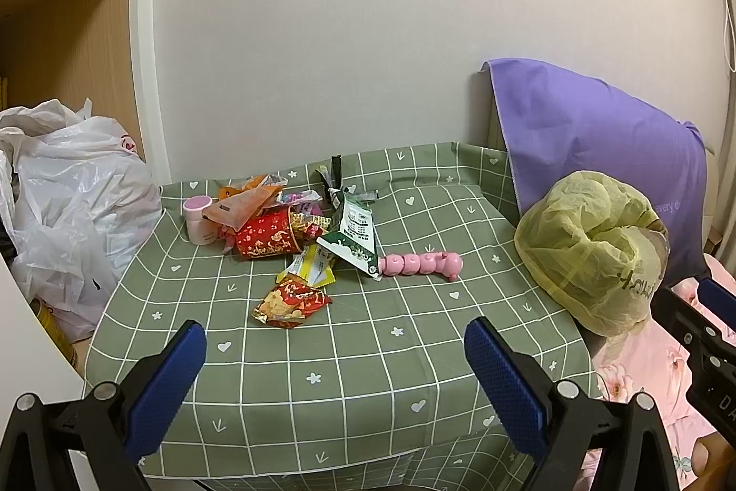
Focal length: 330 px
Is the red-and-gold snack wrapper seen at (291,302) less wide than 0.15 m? Yep
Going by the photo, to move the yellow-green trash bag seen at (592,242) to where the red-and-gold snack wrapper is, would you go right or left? Left
